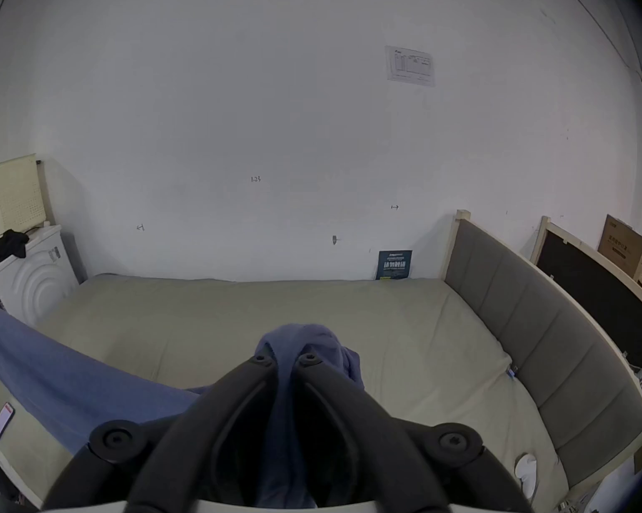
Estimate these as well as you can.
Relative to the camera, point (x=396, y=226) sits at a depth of 107 cm.
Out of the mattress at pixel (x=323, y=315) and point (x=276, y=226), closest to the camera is the mattress at pixel (x=323, y=315).
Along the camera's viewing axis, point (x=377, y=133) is 88 cm out.
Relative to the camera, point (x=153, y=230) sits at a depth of 98 cm.
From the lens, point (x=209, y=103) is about 76 cm away.
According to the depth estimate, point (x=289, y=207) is 100 cm from the camera.
